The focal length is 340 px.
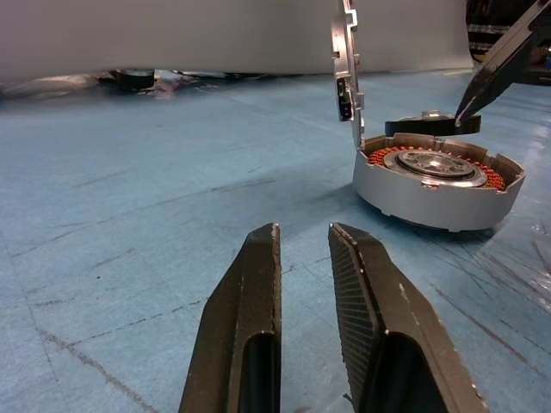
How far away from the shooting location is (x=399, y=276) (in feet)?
0.236

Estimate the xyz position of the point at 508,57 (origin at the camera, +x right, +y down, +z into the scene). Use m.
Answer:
(0.123, -0.082, 0.177)

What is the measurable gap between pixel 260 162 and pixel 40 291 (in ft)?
0.571

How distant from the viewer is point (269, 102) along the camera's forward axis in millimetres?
464

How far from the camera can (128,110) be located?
15.40 inches

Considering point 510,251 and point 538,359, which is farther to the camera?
point 510,251

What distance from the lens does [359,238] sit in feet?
0.276

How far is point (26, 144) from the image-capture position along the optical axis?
28.0cm

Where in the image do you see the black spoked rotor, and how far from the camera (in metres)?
(428, 126), 0.297 metres

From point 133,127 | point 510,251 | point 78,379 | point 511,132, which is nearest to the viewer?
point 78,379

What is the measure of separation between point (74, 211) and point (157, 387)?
0.132 metres

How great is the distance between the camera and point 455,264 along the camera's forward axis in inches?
6.71

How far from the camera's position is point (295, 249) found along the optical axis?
172mm

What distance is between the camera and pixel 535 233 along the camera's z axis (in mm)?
202

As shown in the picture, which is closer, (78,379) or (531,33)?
(78,379)

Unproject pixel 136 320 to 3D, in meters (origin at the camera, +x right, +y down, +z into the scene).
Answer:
(-0.053, 0.042, 0.128)

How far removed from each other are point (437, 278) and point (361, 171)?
7.6 centimetres

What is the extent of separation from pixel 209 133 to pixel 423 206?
21.9 cm
